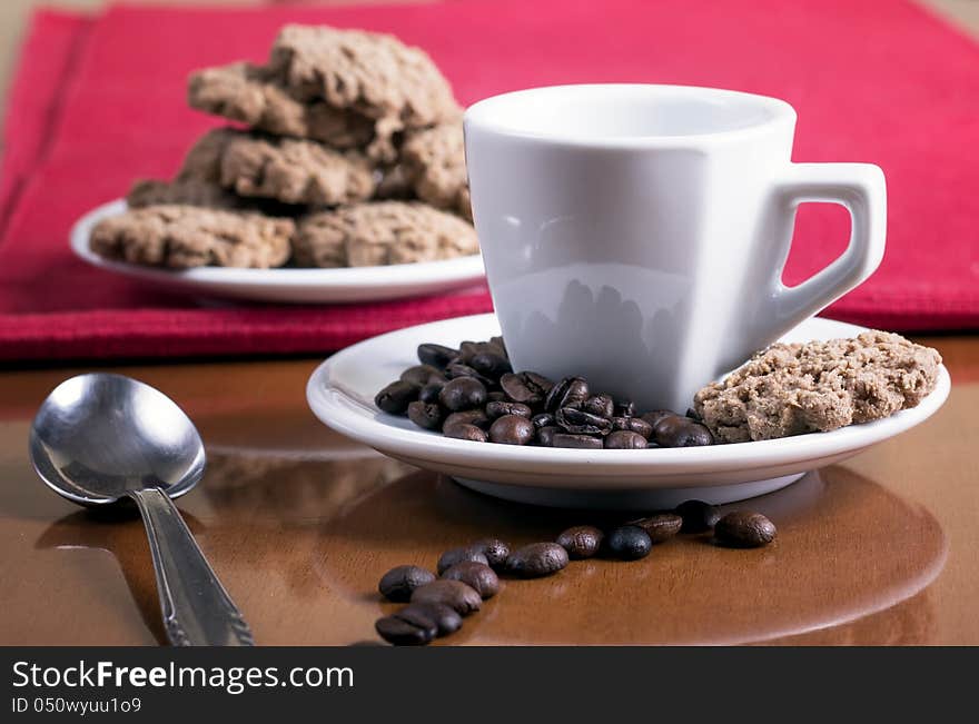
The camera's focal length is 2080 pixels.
In person, which is bigger, the white plate at pixel 577,466 or the cookie at pixel 819,387?
The white plate.
The white coffee cup — how wide is it in reality?
About 2.5 inches.
What's the physical length of the roasted coffee bean at pixel 448,595?
About 0.5 inches.
